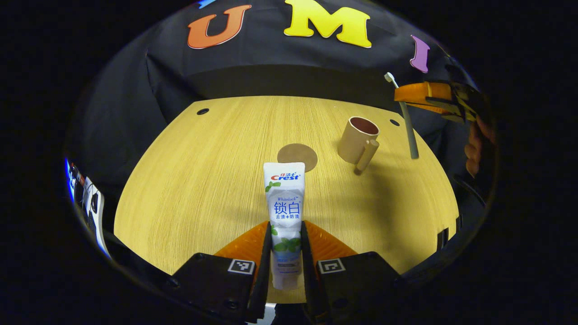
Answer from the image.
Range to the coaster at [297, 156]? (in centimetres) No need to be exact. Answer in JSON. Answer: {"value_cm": 30}
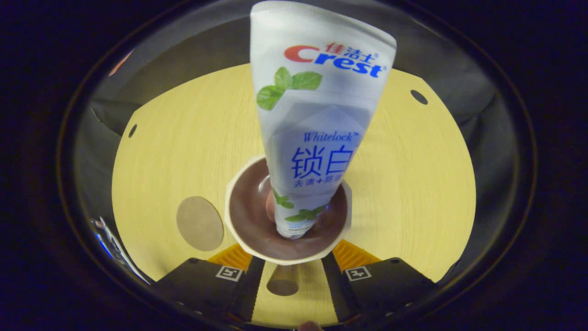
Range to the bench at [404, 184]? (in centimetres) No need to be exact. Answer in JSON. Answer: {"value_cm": 17}
